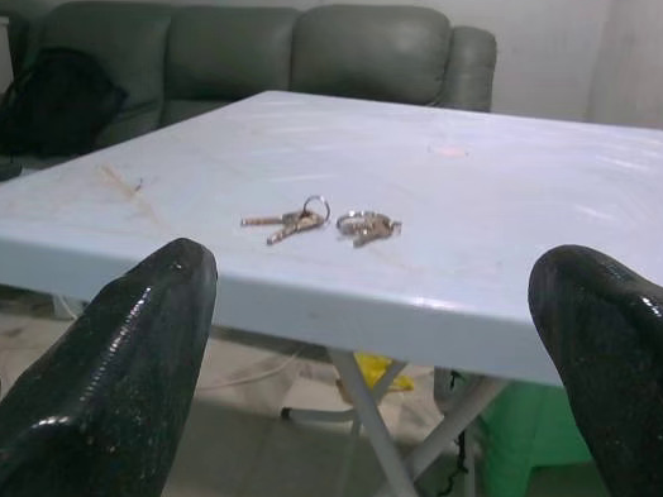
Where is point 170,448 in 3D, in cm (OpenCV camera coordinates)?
(-2.4, 2.9, 7.6)

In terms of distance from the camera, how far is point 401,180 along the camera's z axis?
0.515 m

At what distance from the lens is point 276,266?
1.093 feet

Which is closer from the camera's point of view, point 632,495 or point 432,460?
point 632,495

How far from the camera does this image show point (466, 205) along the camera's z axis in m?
0.452

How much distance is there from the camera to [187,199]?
0.438 m

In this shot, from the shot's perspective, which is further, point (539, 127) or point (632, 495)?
point (539, 127)

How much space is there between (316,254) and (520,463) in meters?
0.780

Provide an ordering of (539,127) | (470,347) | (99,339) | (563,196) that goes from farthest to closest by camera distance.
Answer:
(539,127) > (563,196) > (470,347) > (99,339)

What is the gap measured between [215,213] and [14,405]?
0.363 meters

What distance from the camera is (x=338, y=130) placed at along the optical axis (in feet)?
2.378

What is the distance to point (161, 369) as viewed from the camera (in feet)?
0.235

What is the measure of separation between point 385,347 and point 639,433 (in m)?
0.242

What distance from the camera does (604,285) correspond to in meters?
0.079

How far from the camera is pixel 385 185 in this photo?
0.497 meters

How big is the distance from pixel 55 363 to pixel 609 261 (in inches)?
3.34

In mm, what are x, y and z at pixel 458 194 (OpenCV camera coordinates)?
(120, -51, 483)

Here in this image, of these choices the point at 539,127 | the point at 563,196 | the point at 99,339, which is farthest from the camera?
the point at 539,127

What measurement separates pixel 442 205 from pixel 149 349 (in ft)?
1.319

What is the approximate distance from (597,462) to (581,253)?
35 mm

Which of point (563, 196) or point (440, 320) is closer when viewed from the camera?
point (440, 320)

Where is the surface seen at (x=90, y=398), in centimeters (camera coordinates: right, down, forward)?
(-2.7, 1.7, 5.7)

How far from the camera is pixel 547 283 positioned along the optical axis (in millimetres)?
98
